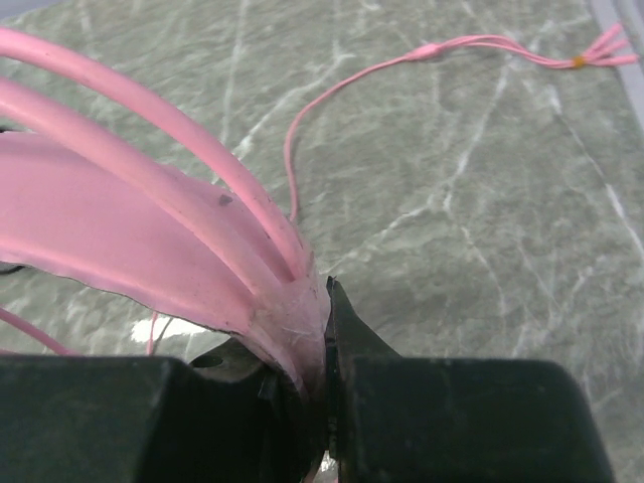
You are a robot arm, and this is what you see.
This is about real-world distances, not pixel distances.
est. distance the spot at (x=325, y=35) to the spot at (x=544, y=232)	30.8 centimetres
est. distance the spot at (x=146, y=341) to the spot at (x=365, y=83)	34.7 centimetres
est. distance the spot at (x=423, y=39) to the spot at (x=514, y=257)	24.5 centimetres
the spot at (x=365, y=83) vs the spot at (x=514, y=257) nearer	the spot at (x=514, y=257)
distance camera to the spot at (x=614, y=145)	35.7 centimetres
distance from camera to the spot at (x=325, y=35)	43.7 centimetres
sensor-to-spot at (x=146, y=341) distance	39.2 centimetres
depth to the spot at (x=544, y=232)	35.1 centimetres
